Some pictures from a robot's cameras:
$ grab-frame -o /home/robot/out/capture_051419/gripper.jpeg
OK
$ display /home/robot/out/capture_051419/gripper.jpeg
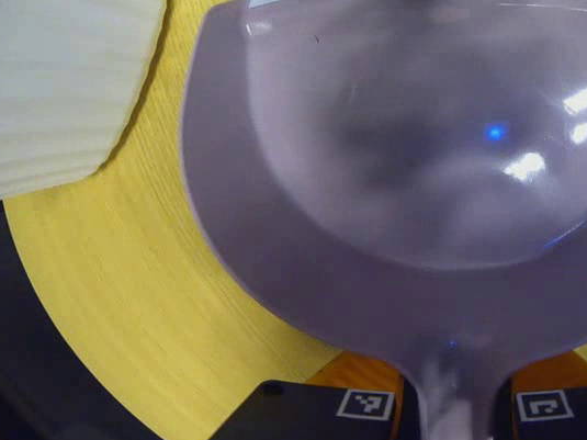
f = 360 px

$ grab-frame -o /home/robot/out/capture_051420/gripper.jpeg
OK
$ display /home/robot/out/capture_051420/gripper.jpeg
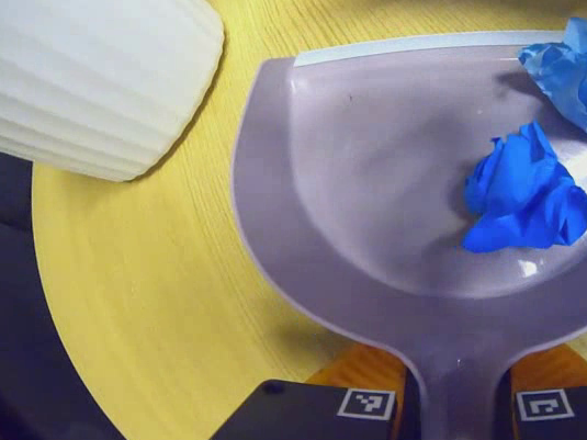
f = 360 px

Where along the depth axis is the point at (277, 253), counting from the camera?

13.6 centimeters.

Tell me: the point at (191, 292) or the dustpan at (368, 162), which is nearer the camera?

The dustpan at (368, 162).

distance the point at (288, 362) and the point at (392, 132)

14.5 centimeters.

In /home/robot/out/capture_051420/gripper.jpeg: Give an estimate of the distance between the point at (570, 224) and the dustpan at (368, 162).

8.7 centimeters.

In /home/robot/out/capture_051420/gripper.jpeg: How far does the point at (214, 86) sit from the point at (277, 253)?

14.9 centimeters.

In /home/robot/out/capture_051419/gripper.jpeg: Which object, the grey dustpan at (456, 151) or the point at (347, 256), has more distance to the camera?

The point at (347, 256).

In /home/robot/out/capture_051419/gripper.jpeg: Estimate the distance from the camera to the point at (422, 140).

12.2 centimeters.

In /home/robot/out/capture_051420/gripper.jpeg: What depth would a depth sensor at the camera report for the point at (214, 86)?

22.0 centimeters.

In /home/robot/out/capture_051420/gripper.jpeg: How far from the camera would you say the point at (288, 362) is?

18.2 centimeters.

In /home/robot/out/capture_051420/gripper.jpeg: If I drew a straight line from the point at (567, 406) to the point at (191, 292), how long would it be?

20.7 centimeters.

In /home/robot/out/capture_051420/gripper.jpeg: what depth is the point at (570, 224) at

9.0 centimeters.

